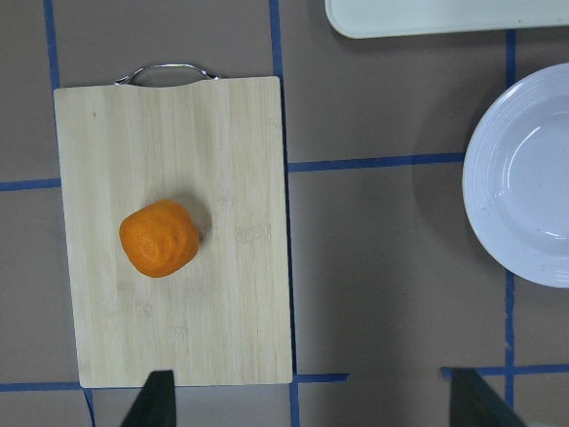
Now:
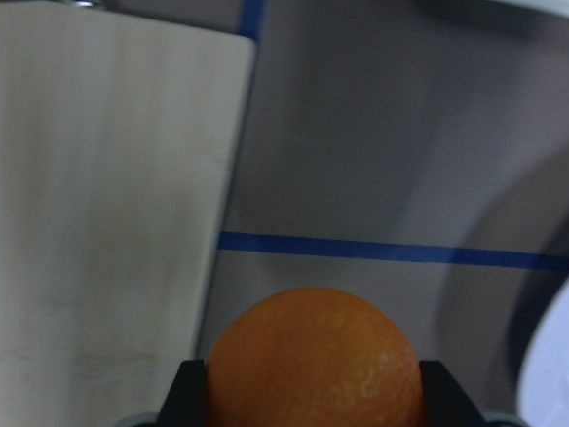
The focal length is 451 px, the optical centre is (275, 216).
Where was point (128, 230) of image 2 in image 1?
[285, 163]
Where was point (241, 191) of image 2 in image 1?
[332, 140]
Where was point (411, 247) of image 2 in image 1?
[428, 154]
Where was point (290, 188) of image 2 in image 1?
[355, 134]
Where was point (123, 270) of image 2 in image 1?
[285, 182]
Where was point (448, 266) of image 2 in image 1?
[455, 162]
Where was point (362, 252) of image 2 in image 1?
[401, 161]
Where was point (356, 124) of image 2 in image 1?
[379, 98]
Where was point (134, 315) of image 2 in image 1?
[293, 207]
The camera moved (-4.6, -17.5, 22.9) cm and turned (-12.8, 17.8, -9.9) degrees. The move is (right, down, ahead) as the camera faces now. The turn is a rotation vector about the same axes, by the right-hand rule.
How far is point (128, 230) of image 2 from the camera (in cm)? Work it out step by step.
In image 1: (285, 163)
Lens distortion: small
Without the rotation = (285, 163) rotated by (12.8, -17.8, 9.9) degrees = (157, 41)
Parallax in y = 41 - 230 = -189 px
Pixels from centre = 41 - 216 = -175 px
Depth = (focal length * move down - pixels from centre * move ahead) / parallax = (451 * (-17.5) - (-175) * 22.9) / (-189) = (-7892.5 - (-4007.5)) / (-189) = -3885 / (-189) = 20.6 cm
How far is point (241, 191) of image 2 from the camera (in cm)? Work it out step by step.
In image 1: (332, 140)
Lens distortion: small
Without the rotation = (332, 140) rotated by (12.8, -17.8, 9.9) degrees = (212, 29)
Parallax in y = 29 - 191 = -162 px
Pixels from centre = 29 - 216 = -187 px
Depth = (focal length * move down - pixels from centre * move ahead) / parallax = (451 * (-17.5) - (-187) * 22.9) / (-162) = (-7892.5 - (-4282.3)) / (-162) = -3610.2 / (-162) = 22.3 cm
